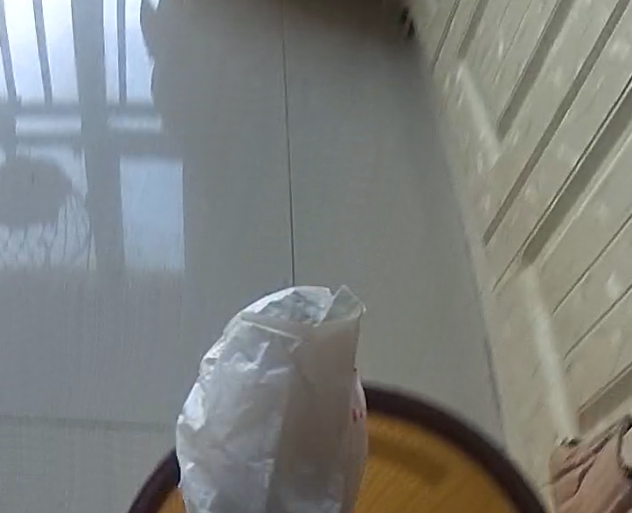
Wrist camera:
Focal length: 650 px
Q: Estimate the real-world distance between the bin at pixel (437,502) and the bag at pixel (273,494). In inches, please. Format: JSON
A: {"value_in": 12.2}
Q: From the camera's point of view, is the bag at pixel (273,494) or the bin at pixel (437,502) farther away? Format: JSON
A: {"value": "bin"}
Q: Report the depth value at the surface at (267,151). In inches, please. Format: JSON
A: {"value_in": 34.4}
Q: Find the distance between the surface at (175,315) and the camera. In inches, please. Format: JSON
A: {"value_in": 26.8}
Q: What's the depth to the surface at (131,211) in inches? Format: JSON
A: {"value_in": 30.2}
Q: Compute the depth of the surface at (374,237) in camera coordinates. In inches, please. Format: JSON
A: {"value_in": 31.6}
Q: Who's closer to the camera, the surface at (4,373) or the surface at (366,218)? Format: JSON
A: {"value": "surface at (4,373)"}
